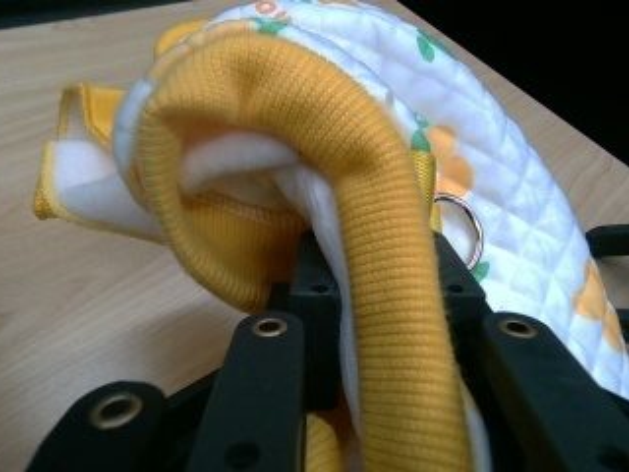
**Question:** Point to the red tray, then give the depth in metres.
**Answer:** No red tray in view, so I can't say.

**Question:** Find the quilted white garment and give the pixel.
**Answer:** column 500, row 185

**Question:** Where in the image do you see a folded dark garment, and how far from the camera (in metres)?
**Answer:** I can't see the folded dark garment here.

